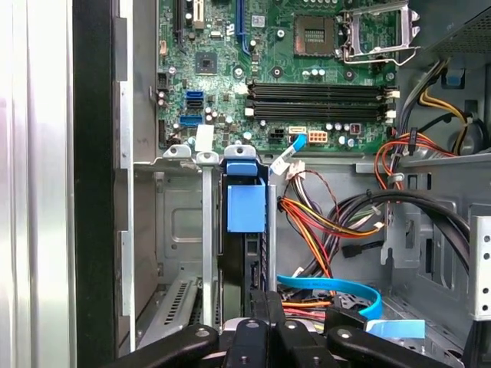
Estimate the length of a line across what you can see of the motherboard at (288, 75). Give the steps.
True span ≈ 24.3 cm
Endpoints: (157, 75), (395, 76)
Apparent span = √((395 − 157)² + (76 − 75)²) = 238 px
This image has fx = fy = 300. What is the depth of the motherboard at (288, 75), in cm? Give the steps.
Depth = focal length × true span ÷ apparent span = 300 × 24.3 ÷ 238 = 30.6 cm
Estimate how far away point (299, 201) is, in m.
0.318
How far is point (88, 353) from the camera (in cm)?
15.0
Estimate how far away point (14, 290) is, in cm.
31.7
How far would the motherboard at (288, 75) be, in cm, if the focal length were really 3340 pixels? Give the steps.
Depth = focal length × true span ÷ apparent span = 3340 × 24.3 ÷ 238 = 341.0 cm
